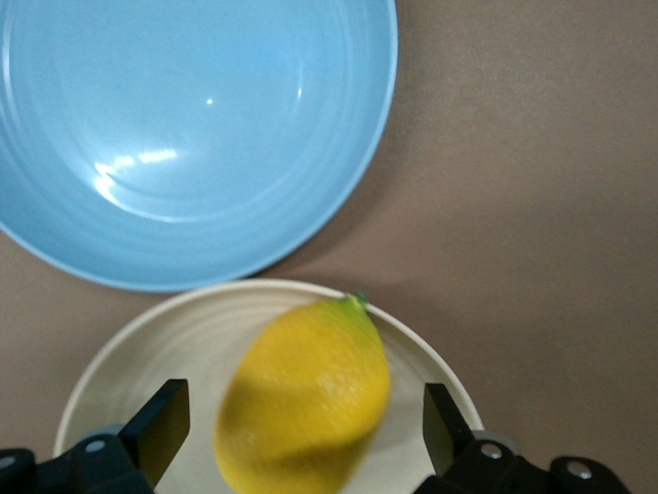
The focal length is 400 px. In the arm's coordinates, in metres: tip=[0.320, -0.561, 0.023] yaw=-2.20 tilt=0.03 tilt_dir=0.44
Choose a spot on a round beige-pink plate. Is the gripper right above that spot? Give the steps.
Round beige-pink plate: pixel (196, 340)
Where the gripper would land: (307, 402)
Gap right in the picture: about -0.050 m
Gap up in the picture: about 0.023 m
Picture right, in the arm's axes = (cos(yaw), sin(yaw)) = (cos(-2.20), sin(-2.20)) = (-0.589, -0.808)
Picture up, in the arm's axes = (-sin(yaw), cos(yaw)) = (0.808, -0.589)
Move = gap right * picture right + gap up * picture up = -0.050 * (-0.589, -0.808) + 0.023 * (0.808, -0.589) = (0.048, 0.027) m
Target = tip + move = (0.320, -0.561) + (0.048, 0.027) = (0.368, -0.534) m
Length of the move = sqrt(0.048^2 + 0.027^2) = 0.055 m
Lined up (within 0.02 m)? 0.055 >= 0.02, so no
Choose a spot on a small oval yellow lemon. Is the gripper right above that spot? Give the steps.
Small oval yellow lemon: pixel (305, 407)
Where the gripper would land: (307, 402)
Gap right in the picture: about 0.003 m
Gap up in the picture: about 0.013 m
Picture right, in the arm's axes = (cos(yaw), sin(yaw)) = (cos(-2.20), sin(-2.20)) = (-0.589, -0.808)
Picture up, in the arm's axes = (-sin(yaw), cos(yaw)) = (0.808, -0.589)
Move = gap right * picture right + gap up * picture up = 0.003 * (-0.589, -0.808) + 0.013 * (0.808, -0.589) = (0.009, -0.010) m
Target = tip + move = (0.320, -0.561) + (0.009, -0.010) = (0.329, -0.571) m
Length of the move = sqrt(0.009^2 + (-0.010)^2) = 0.013 m
Lined up (within 0.02 m)? 0.013 < 0.02, so yes
